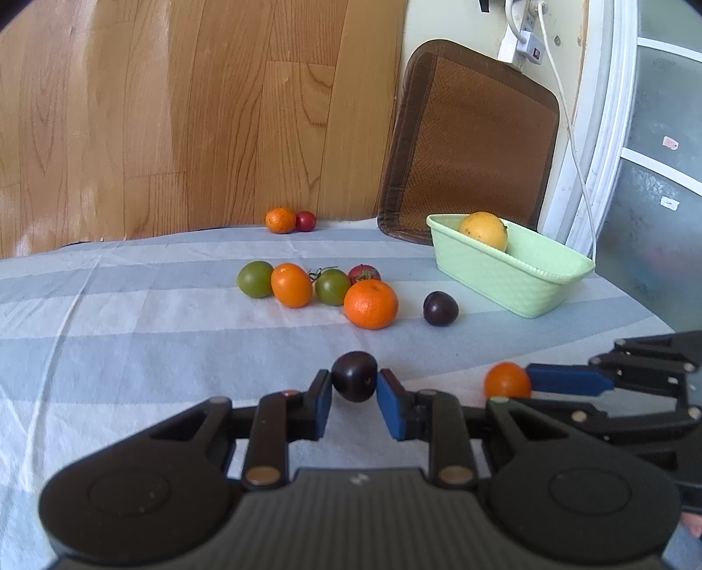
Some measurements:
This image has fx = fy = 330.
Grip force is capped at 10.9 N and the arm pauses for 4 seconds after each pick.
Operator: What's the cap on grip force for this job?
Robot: 10.9 N
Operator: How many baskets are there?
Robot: One
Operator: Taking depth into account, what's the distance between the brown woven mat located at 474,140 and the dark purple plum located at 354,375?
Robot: Approx. 46.2 centimeters
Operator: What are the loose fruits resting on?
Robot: A striped tablecloth
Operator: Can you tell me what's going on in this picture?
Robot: A black gripper with blue fingertips is at a small dark round fruit on a striped cloth, with other colourful fruits, a green basket and a brown mat behind it.
